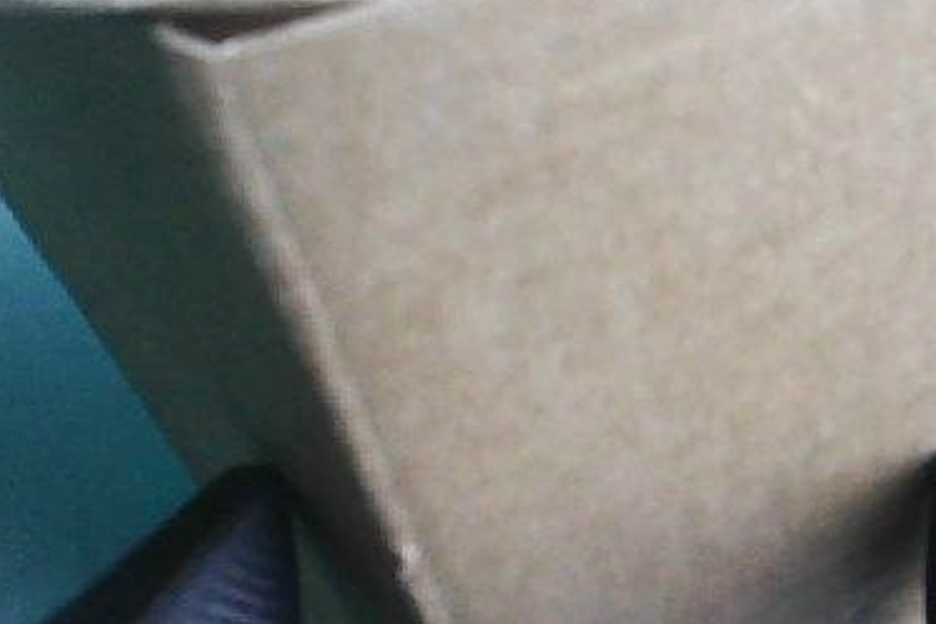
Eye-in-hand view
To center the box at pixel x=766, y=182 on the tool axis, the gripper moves 11 mm to the right and 41 mm up.
